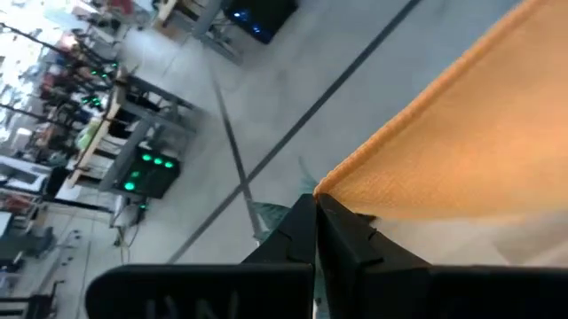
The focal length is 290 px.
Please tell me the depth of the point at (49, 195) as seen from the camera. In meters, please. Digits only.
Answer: 2.657
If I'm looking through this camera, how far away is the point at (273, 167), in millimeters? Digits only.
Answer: 1980
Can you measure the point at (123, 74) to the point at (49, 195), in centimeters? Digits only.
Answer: 133.1
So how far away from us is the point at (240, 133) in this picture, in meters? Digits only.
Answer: 2.413
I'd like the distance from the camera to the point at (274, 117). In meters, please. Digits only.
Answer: 2.170
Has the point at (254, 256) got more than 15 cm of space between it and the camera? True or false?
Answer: False.
